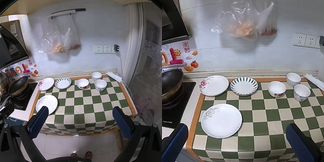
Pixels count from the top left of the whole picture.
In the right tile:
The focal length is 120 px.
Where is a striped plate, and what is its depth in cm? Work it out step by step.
Position in the image: (243, 86)
Opposite edges: (230, 86), (257, 86)
Span in the image = 257 - 230 = 27 px
Real span ~ 17.9 cm
Depth = focal length * real span / span in the image = 120 * 17.9 / 27 = 79.6 cm
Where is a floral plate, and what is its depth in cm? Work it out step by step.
Position in the image: (213, 85)
Opposite edges: (199, 90), (228, 81)
Span in the image = sqrt((228 - 199)**2 + (90 - 81)**2) = 30 px
Real span ~ 20.8 cm
Depth = focal length * real span / span in the image = 120 * 20.8 / 30 = 83.2 cm
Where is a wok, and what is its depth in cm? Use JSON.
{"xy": [163, 85], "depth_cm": 74.8}
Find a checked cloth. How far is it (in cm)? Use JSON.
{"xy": [274, 118], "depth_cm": 60.1}
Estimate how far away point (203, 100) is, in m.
0.725
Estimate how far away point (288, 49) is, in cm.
73.3
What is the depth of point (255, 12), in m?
0.499
